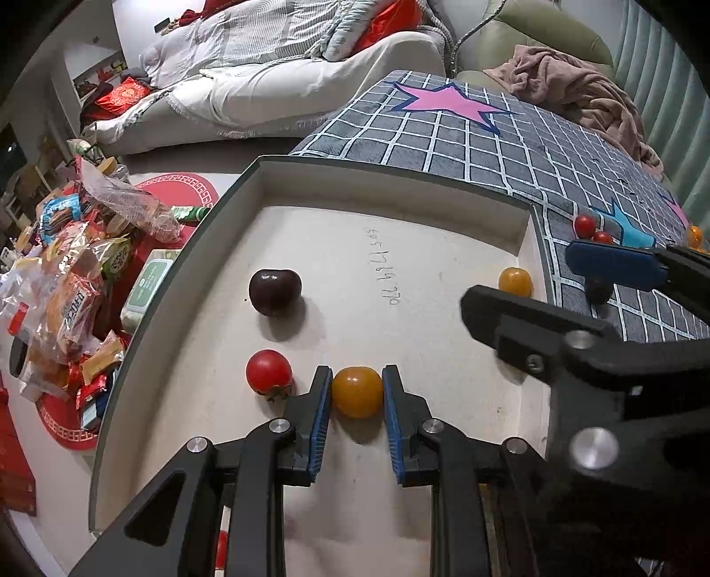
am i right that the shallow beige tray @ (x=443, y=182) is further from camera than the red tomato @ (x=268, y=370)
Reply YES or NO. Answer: YES
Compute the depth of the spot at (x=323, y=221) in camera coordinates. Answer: 181 millimeters
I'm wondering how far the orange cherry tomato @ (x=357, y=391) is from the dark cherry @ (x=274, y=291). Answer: 63 millimeters
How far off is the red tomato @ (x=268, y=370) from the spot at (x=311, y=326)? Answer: 38 millimeters
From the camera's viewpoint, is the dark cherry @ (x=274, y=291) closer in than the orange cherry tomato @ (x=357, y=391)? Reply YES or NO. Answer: NO
